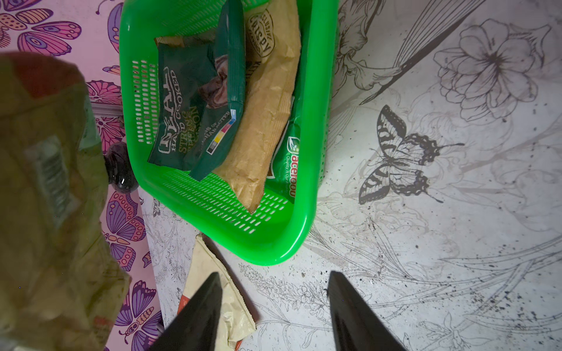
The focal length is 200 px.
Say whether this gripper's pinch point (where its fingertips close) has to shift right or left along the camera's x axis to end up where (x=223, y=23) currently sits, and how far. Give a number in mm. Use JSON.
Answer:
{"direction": "left", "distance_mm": 54}

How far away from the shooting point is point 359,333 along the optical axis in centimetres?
6.4

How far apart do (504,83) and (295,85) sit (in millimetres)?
152

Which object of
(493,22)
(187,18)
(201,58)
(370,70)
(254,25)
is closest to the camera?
(493,22)

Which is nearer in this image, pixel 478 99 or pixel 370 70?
pixel 478 99

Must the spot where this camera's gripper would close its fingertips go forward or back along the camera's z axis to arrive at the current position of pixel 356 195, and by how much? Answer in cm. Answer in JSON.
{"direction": "forward", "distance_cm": 11.3}

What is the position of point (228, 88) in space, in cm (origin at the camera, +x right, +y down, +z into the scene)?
(-5.1, -8.2, 20.8)

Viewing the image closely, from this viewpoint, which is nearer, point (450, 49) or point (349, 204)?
point (450, 49)

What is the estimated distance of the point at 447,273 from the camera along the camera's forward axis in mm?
167

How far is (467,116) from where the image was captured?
14.9 centimetres

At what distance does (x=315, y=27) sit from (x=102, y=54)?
59.3cm

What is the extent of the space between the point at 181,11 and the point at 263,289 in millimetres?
404

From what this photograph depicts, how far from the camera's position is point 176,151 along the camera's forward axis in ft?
1.019

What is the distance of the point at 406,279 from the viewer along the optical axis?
18.8 cm

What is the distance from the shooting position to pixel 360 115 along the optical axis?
196mm

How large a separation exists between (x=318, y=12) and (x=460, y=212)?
0.175m

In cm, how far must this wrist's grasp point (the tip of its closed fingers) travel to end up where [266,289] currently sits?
25.5

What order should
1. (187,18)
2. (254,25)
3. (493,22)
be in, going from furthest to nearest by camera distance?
(187,18) > (254,25) > (493,22)

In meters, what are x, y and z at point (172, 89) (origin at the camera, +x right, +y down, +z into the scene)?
(-0.158, -0.117, 0.302)

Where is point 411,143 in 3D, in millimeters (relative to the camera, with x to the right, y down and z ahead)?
(119, -23, 172)

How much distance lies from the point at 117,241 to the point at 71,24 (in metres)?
0.577

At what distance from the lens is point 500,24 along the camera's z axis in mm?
133

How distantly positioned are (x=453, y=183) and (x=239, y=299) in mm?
347

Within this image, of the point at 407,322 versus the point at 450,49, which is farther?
the point at 407,322

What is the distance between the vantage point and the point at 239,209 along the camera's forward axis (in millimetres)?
228

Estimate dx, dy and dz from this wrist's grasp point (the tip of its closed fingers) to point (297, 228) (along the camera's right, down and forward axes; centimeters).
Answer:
(1.5, -1.3, 4.6)

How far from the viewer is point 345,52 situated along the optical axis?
0.648 ft
